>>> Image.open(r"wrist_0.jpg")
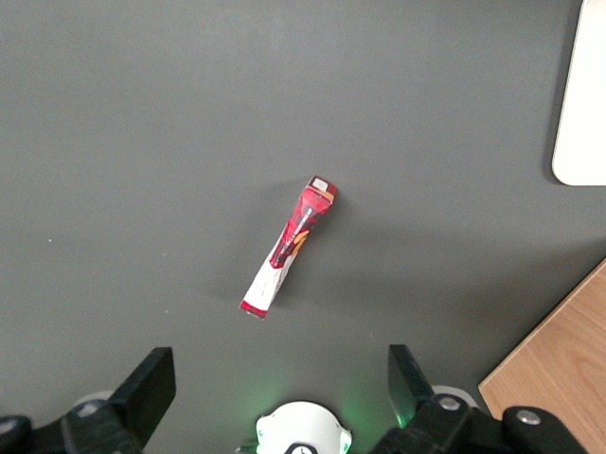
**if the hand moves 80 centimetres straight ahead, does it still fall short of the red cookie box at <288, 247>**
No.

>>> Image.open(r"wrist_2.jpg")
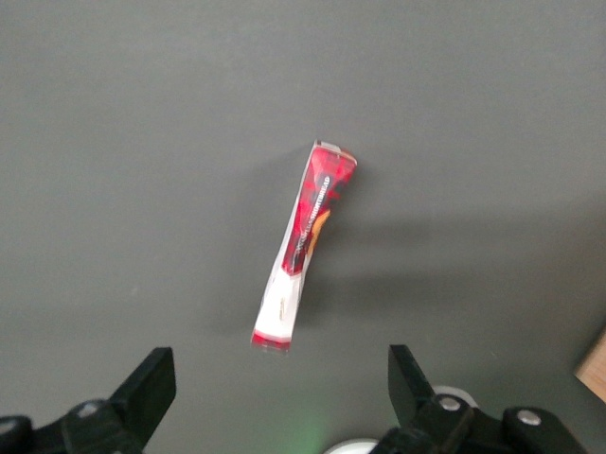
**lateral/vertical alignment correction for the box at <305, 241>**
The horizontal and vertical correction to target the box at <305, 241> is 1.3 centimetres to the right and 0.9 centimetres up.

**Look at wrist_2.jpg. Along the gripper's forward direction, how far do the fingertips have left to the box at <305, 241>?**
In the gripper's forward direction, the gap from the tips to the box at <305, 241> measures 20.3 centimetres.

